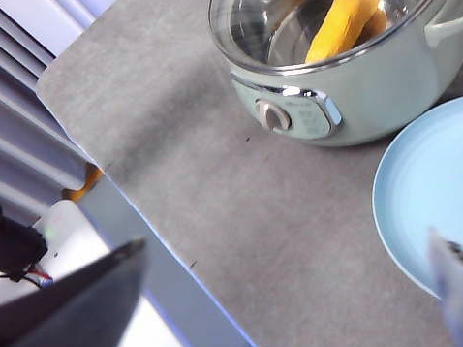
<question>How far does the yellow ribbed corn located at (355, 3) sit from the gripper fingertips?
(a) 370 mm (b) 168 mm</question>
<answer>(a)</answer>
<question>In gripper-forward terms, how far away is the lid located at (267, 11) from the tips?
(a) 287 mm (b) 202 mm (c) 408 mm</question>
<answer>(c)</answer>
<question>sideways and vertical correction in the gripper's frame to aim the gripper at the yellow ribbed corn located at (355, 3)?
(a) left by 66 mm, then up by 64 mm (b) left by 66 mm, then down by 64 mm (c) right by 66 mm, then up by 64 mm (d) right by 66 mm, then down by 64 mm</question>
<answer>(c)</answer>
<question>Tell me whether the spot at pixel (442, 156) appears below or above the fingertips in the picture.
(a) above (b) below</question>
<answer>(a)</answer>
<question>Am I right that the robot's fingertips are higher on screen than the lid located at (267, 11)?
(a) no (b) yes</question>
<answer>(a)</answer>
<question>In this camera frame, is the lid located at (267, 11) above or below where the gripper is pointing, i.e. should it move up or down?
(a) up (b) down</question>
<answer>(a)</answer>
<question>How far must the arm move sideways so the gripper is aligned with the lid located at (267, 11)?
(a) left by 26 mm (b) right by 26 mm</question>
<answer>(a)</answer>
